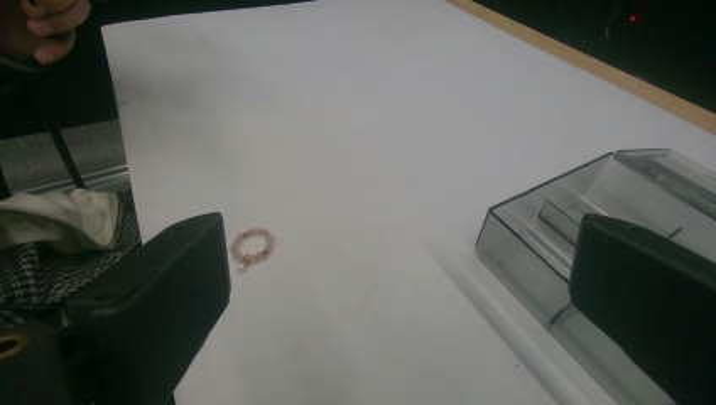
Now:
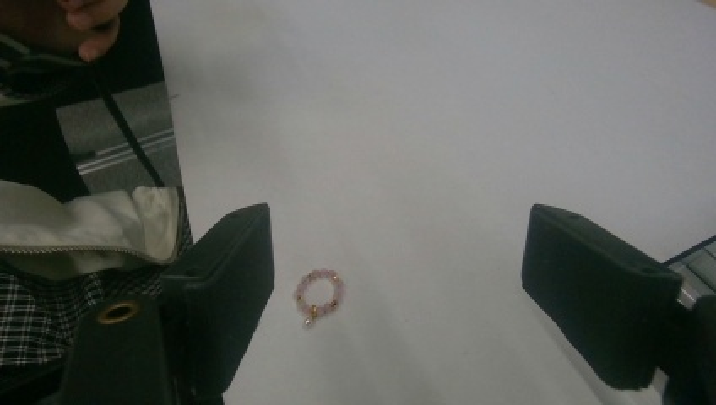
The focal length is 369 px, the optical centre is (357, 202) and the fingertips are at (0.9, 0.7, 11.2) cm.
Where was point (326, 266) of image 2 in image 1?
[259, 226]
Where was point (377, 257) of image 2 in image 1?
[304, 219]
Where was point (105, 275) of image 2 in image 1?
[41, 248]
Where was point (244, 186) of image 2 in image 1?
[186, 170]
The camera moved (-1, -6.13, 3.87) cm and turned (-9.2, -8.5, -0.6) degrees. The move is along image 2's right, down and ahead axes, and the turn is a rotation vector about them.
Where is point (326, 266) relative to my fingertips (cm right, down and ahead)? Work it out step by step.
Match in image 1: (259, 226)
Lens distortion: small
Corrected for the turn = (259, 226) rotated by (9.2, 8.5, 0.6) degrees = (316, 166)
Shift in y = 166 - 266 = -100 px
Pixels from centre = 166 - 202 = -36 px
Depth = (focal length * move down - pixels from centre * move ahead) / shift = (369 * (-6.13) - (-36) * 3.87) / (-100) = (-2261.97 - (-139.32)) / (-100) = -2122.65 / (-100) = 21.2 cm
Right of the camera = (x - centre x) * depth / focal length = (326 - 357) * 21.2 / 369 = -1.8 cm
Down from the camera = (y - centre y) * depth / focal length = (266 - 202) * 21.2 / 369 = 3.7 cm
From the fingertips = (right, down, depth) - fingertips = (-1.8, 3.7, 21.2) - (0.9, 0.7, 11.2) = (-2.7, 3.0, 10.0) cm
Between the fingers? no
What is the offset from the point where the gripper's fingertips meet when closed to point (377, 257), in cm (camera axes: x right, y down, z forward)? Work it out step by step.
Match in image 1: (304, 219)
Lens distortion: small
Corrected for the turn = (304, 219) rotated by (9.2, 8.5, 0.6) degrees = (359, 159)
Shift in y = 159 - 257 = -98 px
Pixels from centre = 159 - 202 = -43 px
Depth = (focal length * move down - pixels from centre * move ahead) / shift = (369 * (-6.13) - (-43) * 3.87) / (-98) = (-2261.97 - (-166.41)) / (-98) = -2095.56 / (-98) = 21.4 cm
Right of the camera = (x - centre x) * depth / focal length = (377 - 357) * 21.4 / 369 = 1.2 cm
Down from the camera = (y - centre y) * depth / focal length = (257 - 202) * 21.4 / 369 = 3.2 cm
From the fingertips = (right, down, depth) - fingertips = (1.2, 3.2, 21.4) - (0.9, 0.7, 11.2) = (0.3, 2.5, 10.2) cm
Between the fingers? no
